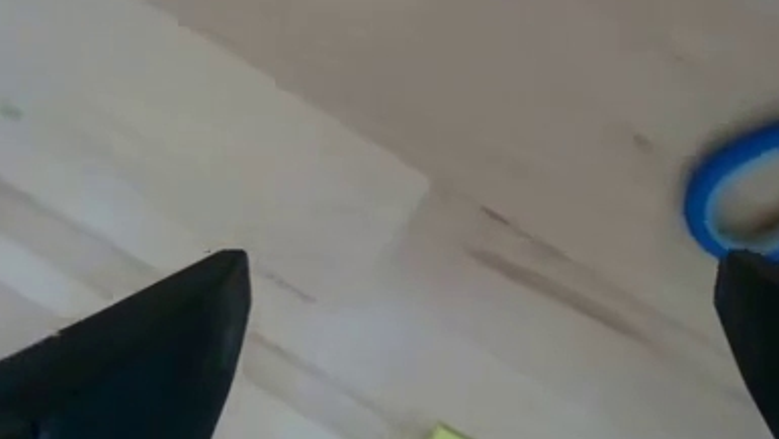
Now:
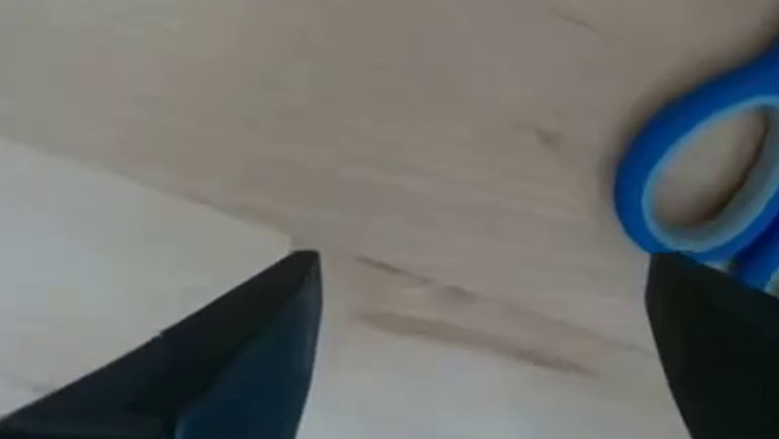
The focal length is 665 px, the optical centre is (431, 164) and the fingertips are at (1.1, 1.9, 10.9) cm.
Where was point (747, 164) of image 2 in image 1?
out of view
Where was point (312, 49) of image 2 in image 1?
[477, 46]
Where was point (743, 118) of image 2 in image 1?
out of view
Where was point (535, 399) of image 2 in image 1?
[595, 352]
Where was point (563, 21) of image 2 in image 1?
[671, 57]
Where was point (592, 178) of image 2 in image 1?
[672, 181]
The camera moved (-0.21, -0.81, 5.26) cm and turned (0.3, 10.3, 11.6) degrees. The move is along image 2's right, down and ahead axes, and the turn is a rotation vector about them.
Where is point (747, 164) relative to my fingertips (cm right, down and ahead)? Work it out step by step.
In image 1: out of view, so can't triangulate
Depth ~ 15.7 cm
Right of the camera = (x - centre x) * depth / focal length = (747 - 431) * 15.7 / 665 = 7.5 cm
Down from the camera = (y - centre y) * depth / focal length = (164 - 164) * 15.7 / 665 = 0.0 cm
Offset = (right, down, depth) - fingertips = (7.5, 0.0, 15.7) - (1.1, 1.9, 10.9) = (6.4, -1.9, 4.8) cm
Between the fingers? no
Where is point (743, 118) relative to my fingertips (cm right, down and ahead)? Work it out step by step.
In image 1: out of view, so can't triangulate
Depth ~ 15.2 cm
Right of the camera = (x - centre x) * depth / focal length = (743 - 431) * 15.2 / 665 = 7.1 cm
Down from the camera = (y - centre y) * depth / focal length = (118 - 164) * 15.2 / 665 = -1.1 cm
Offset = (right, down, depth) - fingertips = (7.1, -1.1, 15.2) - (1.1, 1.9, 10.9) = (6.0, -3.0, 4.3) cm
Between the fingers? no
